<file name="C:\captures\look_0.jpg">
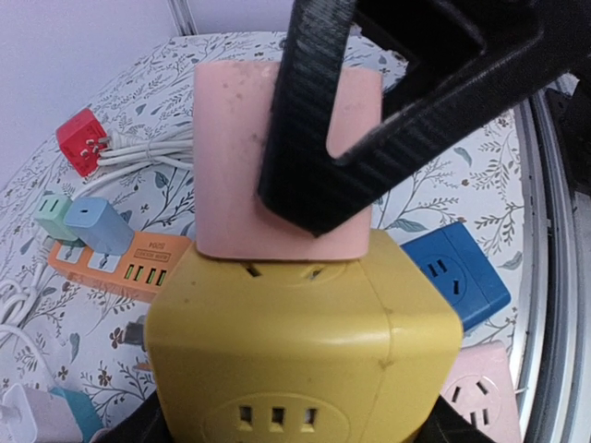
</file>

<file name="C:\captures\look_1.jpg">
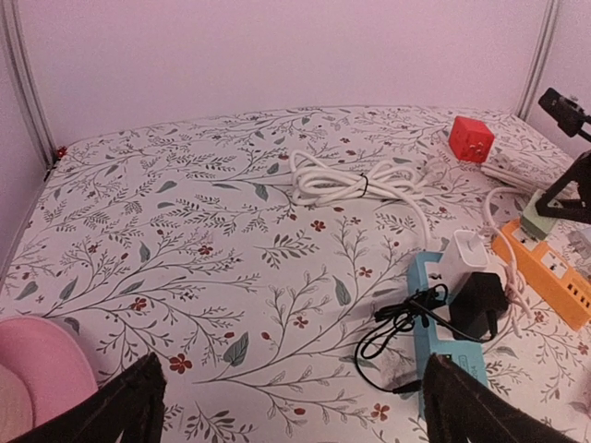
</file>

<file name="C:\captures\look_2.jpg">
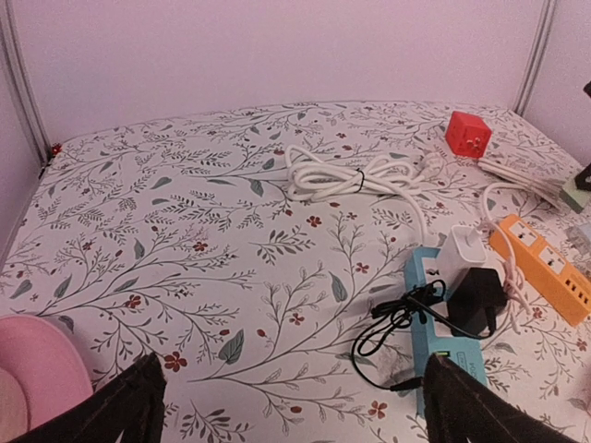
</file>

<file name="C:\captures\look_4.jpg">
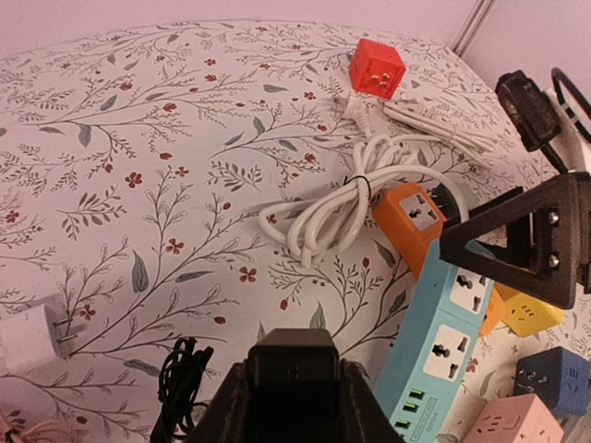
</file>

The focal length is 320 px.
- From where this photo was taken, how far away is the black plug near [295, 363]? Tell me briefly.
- Roughly 0.081m from the viewpoint.
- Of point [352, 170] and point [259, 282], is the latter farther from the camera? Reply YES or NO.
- NO
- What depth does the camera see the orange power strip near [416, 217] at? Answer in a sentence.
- It's 0.269m away.
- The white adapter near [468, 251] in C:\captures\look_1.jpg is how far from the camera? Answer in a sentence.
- Its depth is about 0.234m.
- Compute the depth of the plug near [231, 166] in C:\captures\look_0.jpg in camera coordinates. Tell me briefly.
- 0.061m, roughly.
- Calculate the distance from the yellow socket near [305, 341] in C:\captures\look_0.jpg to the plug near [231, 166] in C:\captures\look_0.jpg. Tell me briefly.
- Looks like 0.036m.
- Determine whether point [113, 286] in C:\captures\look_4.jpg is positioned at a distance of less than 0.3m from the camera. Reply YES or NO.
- YES
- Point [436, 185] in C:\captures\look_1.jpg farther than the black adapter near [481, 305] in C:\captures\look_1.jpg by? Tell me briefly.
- Looks like 0.239m.
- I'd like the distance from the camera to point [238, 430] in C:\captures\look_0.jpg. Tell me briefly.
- 0.053m from the camera.
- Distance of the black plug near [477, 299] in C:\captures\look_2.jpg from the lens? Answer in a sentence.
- It's about 0.191m away.
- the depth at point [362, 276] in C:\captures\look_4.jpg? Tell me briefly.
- 0.260m, roughly.
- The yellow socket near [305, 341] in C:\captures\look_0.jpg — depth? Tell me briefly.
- About 0.048m from the camera.
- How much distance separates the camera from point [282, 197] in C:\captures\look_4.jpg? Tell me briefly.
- 0.285m, roughly.
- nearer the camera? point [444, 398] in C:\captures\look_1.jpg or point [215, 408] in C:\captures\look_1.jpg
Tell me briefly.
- Point [444, 398] in C:\captures\look_1.jpg.
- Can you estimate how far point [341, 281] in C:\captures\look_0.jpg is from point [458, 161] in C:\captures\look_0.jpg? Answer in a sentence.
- The distance is about 0.264m.
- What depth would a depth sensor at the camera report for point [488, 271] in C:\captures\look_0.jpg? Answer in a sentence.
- Point [488, 271] in C:\captures\look_0.jpg sits about 0.145m away.
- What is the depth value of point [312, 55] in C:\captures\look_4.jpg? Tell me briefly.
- 0.440m from the camera.
